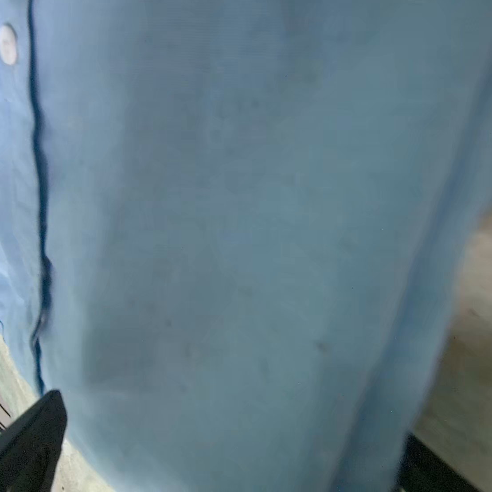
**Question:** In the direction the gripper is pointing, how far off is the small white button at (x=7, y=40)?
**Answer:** 5.5 cm

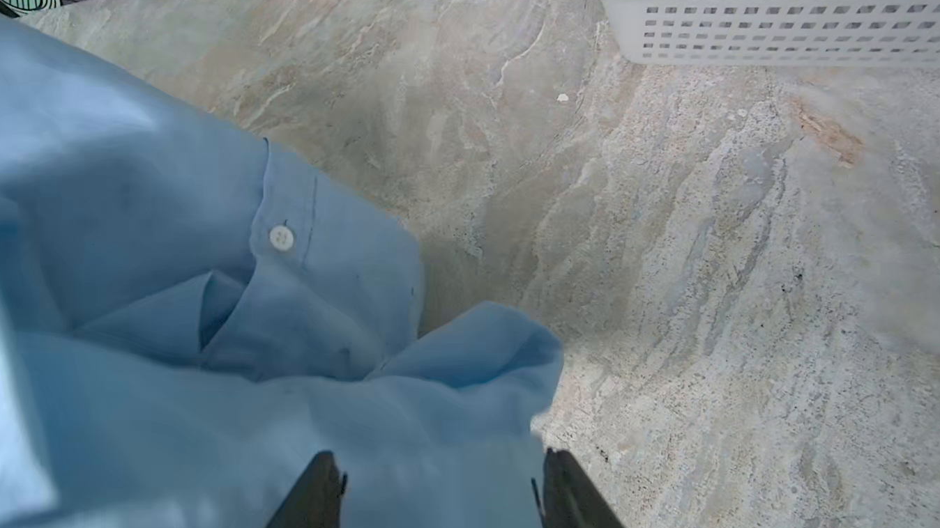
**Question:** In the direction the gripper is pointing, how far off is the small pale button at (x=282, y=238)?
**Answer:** 12.6 cm

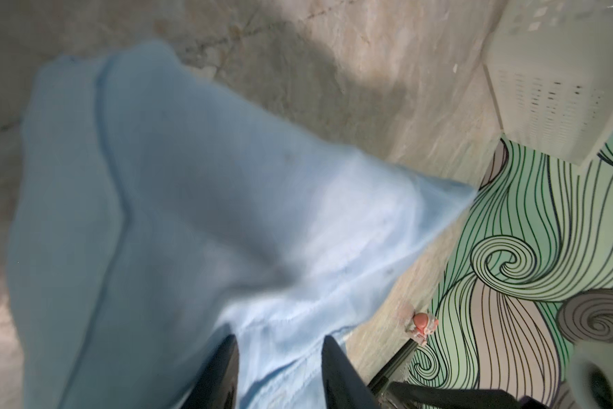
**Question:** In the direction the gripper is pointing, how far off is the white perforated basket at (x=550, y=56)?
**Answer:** 16.7 cm

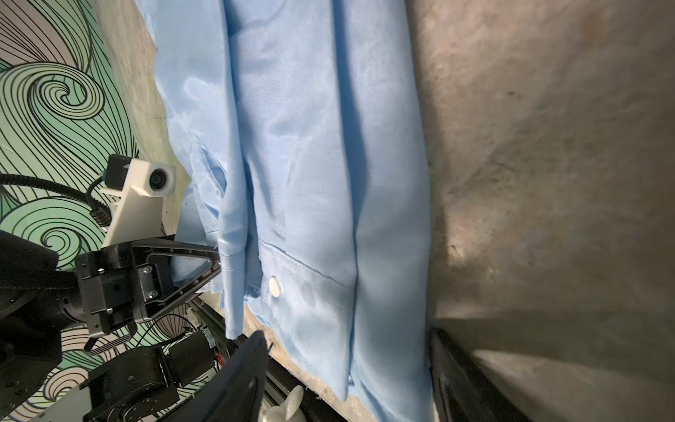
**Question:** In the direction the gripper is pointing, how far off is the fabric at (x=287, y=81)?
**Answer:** 4.8 cm

